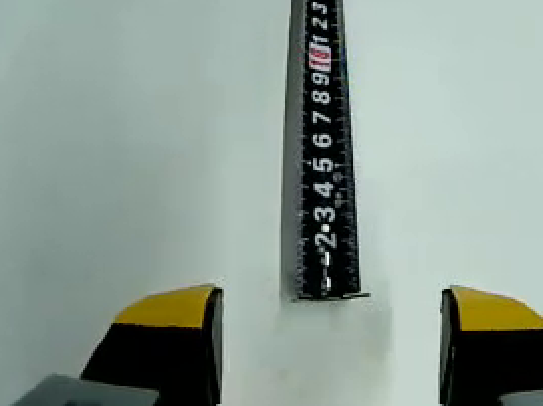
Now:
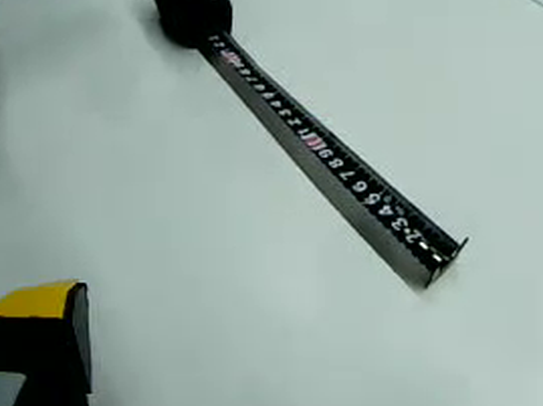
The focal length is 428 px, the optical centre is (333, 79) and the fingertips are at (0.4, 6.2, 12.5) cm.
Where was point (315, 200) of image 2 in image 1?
[272, 122]
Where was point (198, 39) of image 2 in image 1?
out of view
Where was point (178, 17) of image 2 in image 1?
out of view
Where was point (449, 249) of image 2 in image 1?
[346, 287]
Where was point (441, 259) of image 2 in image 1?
[329, 290]
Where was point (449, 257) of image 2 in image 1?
[339, 294]
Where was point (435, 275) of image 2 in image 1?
[309, 297]
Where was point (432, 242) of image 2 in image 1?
[337, 263]
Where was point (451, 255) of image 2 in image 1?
[343, 294]
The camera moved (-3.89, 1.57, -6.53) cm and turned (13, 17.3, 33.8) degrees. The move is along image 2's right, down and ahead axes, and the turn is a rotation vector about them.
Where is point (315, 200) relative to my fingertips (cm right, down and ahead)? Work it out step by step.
Match in image 1: (272, 122)
Lens distortion: small
With the camera's turn undone = (272, 122) rotated by (-13, -17.3, -33.8) degrees = (201, 299)
Parallax in x = 201 - 315 = -114 px
Pixels from centre = 201 - 333 = -132 px
Depth = (focal length · move right - pixels from centre · move ahead) / parallax = (428 · (-3.89) - (-132) · (-6.53)) / (-114) = (-1664.92 - 861.96) / (-114) = -2526.88 / (-114) = 22.2 cm
Right of the camera ≈ -0.9 cm
Down from the camera ≈ 6.4 cm
Offset = (right, down, depth) - fingertips = (-0.9, 6.4, 22.2) - (0.4, 6.2, 12.5) = (-1.3, 0.2, 9.7) cm
If I closed now, would that point be between the fingertips? no
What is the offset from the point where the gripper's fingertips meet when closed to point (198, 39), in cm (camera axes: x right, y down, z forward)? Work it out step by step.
Match in image 1: out of view, so can't triangulate
Depth by eye ≈ 31.5 cm
Right of the camera ≈ -10.3 cm
Down from the camera ≈ -3.1 cm
Offset = (right, down, depth) - fingertips = (-10.3, -3.1, 31.5) - (0.4, 6.2, 12.5) = (-10.7, -9.3, 19.0) cm
If I closed now, would that point be between the fingertips? no
